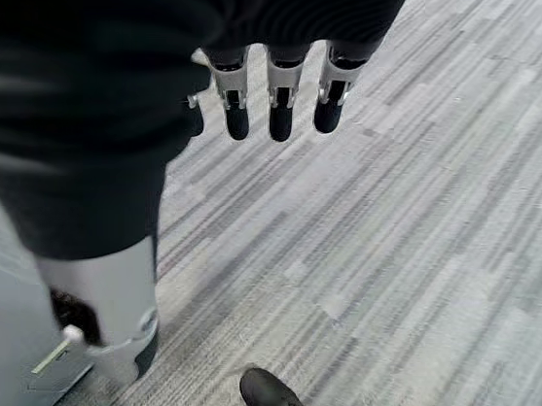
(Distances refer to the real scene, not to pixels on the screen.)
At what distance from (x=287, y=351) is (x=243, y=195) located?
372 millimetres

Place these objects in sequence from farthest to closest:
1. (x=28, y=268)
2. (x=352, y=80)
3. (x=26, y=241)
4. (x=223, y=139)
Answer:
(x=223, y=139) > (x=28, y=268) > (x=352, y=80) > (x=26, y=241)

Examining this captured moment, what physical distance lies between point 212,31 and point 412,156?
0.785 meters

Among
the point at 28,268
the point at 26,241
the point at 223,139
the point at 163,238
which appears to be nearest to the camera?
the point at 26,241

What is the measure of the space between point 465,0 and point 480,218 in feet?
2.941

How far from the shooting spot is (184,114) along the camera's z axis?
71mm

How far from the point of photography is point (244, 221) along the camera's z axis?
28.76 inches

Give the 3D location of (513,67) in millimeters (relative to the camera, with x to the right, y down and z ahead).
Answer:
(668, -375, 888)

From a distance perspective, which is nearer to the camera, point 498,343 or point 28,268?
point 28,268

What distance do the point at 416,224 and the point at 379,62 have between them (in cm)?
58.9

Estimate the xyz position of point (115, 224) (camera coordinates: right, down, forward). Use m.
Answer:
(-0.036, 0.005, 0.070)

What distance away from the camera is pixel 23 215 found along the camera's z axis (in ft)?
0.201

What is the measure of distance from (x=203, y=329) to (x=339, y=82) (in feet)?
1.927

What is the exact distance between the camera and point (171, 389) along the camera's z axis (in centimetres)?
55.5

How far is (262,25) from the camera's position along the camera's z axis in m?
0.081

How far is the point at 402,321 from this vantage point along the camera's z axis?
0.571 meters

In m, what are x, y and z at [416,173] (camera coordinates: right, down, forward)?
(0.339, -0.069, 0.739)

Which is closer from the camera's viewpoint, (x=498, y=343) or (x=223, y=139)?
(x=498, y=343)

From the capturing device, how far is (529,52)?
2.986ft

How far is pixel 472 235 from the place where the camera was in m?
0.639

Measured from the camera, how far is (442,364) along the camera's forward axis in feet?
1.737

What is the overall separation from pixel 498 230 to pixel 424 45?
0.667m

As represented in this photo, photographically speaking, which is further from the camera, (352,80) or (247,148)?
(247,148)
